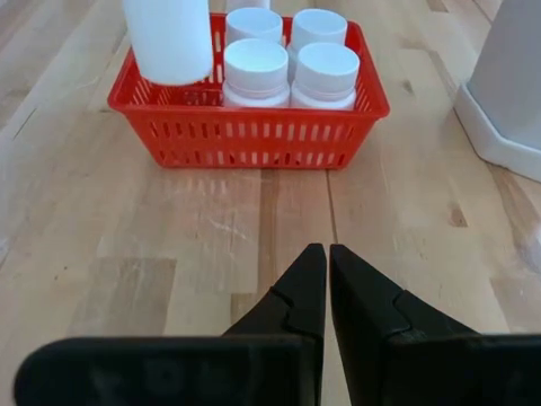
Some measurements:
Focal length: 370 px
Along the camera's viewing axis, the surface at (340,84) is 20.4 centimetres out.
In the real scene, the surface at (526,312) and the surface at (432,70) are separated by 24.2 centimetres, point to point.
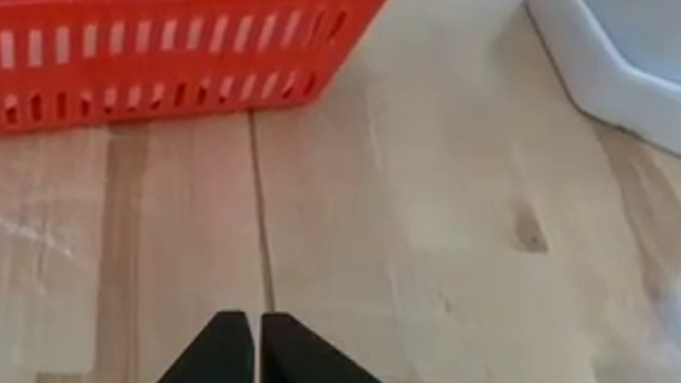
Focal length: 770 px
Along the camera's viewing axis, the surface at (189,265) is 20.7 centimetres out.
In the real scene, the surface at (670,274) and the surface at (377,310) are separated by 9.6 centimetres, point to point.
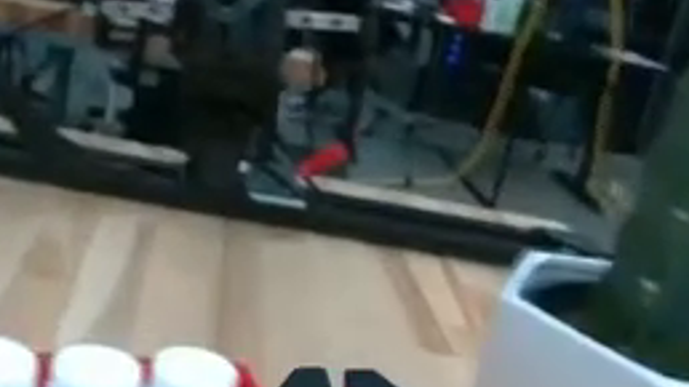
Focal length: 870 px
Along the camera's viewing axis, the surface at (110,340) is 51.0 centimetres out.
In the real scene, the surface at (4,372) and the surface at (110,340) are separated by 19.0 centimetres, point to point.
